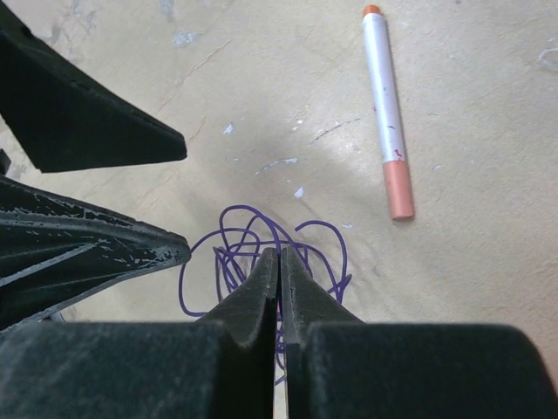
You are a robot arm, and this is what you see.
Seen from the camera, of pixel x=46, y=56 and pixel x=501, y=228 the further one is pixel x=501, y=228.
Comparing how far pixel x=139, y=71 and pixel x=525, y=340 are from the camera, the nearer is pixel x=525, y=340.
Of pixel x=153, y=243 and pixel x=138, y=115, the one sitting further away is pixel x=138, y=115.
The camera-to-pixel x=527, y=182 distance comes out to 7 inches.
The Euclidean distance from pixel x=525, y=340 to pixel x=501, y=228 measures 7 inches.
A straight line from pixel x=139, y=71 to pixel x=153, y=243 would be 9 inches long.
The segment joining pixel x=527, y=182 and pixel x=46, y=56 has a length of 9 inches.
